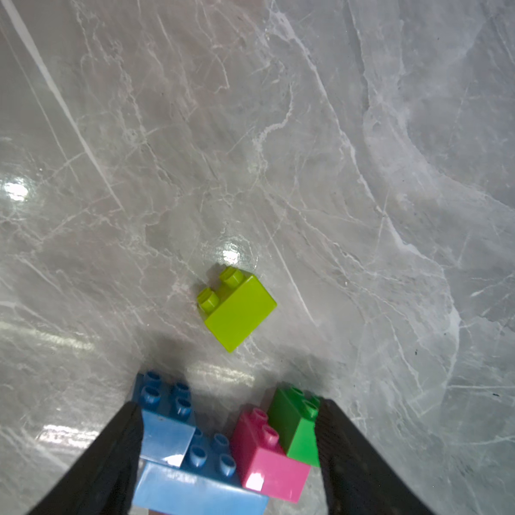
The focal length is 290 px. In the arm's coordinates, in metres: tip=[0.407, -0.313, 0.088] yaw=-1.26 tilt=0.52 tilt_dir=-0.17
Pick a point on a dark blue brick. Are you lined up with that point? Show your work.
Dark blue brick: at (168, 401)
Going straight down, the gripper lands at: (199, 346)
Offset right in the image ≈ -0.019 m
Offset up in the image ≈ -0.019 m
Image right, in the arm's axes = (cos(yaw), sin(yaw)) = (cos(-1.26), sin(-1.26)) = (0.306, -0.952)
Image up, in the arm's axes = (-sin(yaw), cos(yaw)) = (0.952, 0.306)
Move = offset right * image right + offset up * image up = -0.019 * (0.306, -0.952) + (-0.019) * (0.952, 0.306) = (-0.024, 0.012) m
New position = tip + move = (0.407, -0.313) + (-0.024, 0.012) = (0.383, -0.301) m
Distance to move = sqrt((-0.024)^2 + 0.012^2) = 0.027 m
Lined up (within 0.02 m)? 0.027 >= 0.02, so no
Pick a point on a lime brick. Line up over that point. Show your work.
Lime brick: at (237, 310)
Going straight down, the gripper lands at: (199, 346)
Offset right in the image ≈ 0.013 m
Offset up in the image ≈ 0.024 m
Image right, in the arm's axes = (cos(yaw), sin(yaw)) = (cos(-1.26), sin(-1.26)) = (0.306, -0.952)
Image up, in the arm's axes = (-sin(yaw), cos(yaw)) = (0.952, 0.306)
Move = offset right * image right + offset up * image up = 0.013 * (0.306, -0.952) + 0.024 * (0.952, 0.306) = (0.027, -0.005) m
New position = tip + move = (0.407, -0.313) + (0.027, -0.005) = (0.434, -0.318) m
Distance to move = sqrt(0.027^2 + (-0.005)^2) = 0.027 m
Lined up before moving (within 0.02 m)? 0.027 >= 0.02, so no
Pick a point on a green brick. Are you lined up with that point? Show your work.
Green brick: at (296, 423)
Going straight down, the gripper lands at: (199, 346)
Offset right in the image ≈ 0.045 m
Offset up in the image ≈ -0.032 m
Image right, in the arm's axes = (cos(yaw), sin(yaw)) = (cos(-1.26), sin(-1.26)) = (0.306, -0.952)
Image up, in the arm's axes = (-sin(yaw), cos(yaw)) = (0.952, 0.306)
Move = offset right * image right + offset up * image up = 0.045 * (0.306, -0.952) + (-0.032) * (0.952, 0.306) = (-0.017, -0.053) m
New position = tip + move = (0.407, -0.313) + (-0.017, -0.053) = (0.390, -0.366) m
Distance to move = sqrt((-0.017)^2 + (-0.053)^2) = 0.056 m
Lined up (within 0.02 m)? 0.056 >= 0.02, so no
